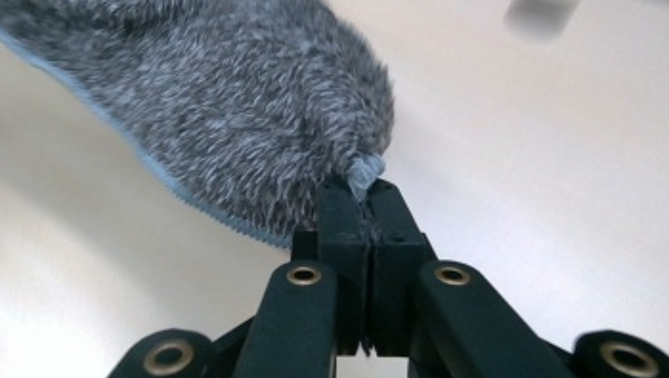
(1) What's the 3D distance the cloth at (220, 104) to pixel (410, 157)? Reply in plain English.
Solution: The distance of the cloth at (220, 104) from pixel (410, 157) is about 6.5 inches.
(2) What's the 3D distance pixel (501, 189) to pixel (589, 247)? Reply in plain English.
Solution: A string stretched from pixel (501, 189) to pixel (589, 247) would measure 2.3 inches.
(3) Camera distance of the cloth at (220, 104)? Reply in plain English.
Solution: The scene depth at the cloth at (220, 104) is 5.7 inches.
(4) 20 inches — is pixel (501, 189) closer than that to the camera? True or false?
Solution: true
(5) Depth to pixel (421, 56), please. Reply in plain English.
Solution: From where the picture was taken, pixel (421, 56) is about 13.2 inches away.
